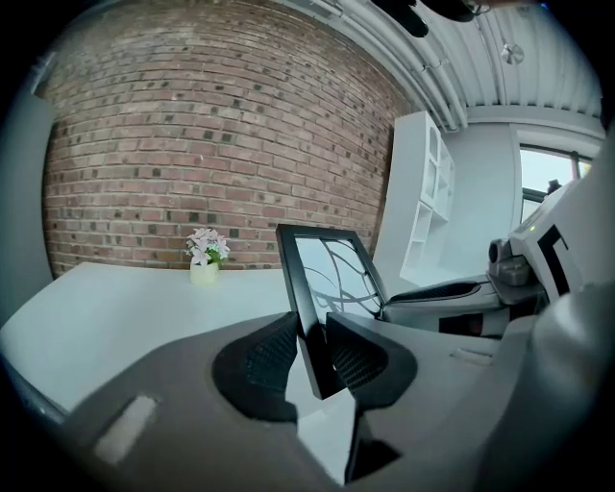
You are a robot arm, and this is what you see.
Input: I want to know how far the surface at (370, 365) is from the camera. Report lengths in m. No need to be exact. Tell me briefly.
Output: About 0.06 meters from the camera.
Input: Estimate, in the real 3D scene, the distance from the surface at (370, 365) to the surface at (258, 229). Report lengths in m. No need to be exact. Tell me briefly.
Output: 0.66 meters
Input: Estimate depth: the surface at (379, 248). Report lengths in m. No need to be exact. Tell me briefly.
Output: Somewhere near 0.98 meters.
